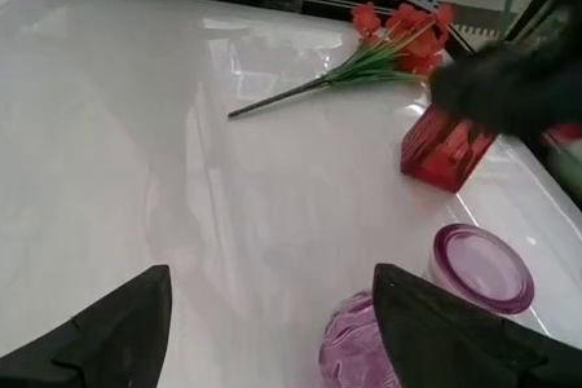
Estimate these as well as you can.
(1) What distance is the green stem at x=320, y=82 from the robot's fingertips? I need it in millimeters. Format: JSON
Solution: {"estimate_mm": 344}
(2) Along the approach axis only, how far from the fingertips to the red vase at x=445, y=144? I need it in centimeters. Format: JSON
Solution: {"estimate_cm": 23.5}
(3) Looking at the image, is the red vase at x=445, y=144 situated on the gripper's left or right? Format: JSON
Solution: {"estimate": "right"}
